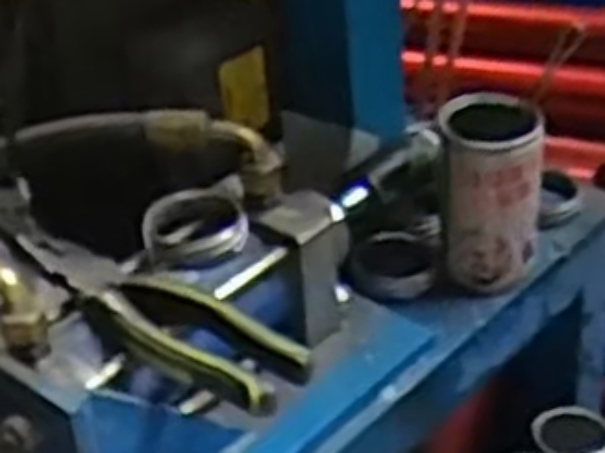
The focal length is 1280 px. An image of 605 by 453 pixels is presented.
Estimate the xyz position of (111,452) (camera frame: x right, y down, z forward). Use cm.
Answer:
(-9.5, 11.2, 62.7)

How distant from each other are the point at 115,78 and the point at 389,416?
28.8 centimetres

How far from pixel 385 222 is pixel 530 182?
4.12 inches

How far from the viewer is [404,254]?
842 millimetres

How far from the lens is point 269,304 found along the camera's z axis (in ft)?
2.414

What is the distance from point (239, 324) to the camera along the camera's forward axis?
65.6 centimetres

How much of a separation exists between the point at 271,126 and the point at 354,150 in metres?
0.065

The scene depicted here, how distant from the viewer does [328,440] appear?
2.351ft

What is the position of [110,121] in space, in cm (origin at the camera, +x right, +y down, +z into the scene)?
(-10.7, -5.8, 72.1)

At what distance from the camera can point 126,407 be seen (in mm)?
627

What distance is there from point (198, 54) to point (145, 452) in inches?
11.86

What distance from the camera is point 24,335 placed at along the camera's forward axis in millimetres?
632

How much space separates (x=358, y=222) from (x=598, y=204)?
0.178 meters

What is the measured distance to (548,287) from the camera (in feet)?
2.845

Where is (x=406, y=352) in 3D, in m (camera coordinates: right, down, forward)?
(0.063, 0.076, 0.769)

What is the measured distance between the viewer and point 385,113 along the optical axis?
0.841 m

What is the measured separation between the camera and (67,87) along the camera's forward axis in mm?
850
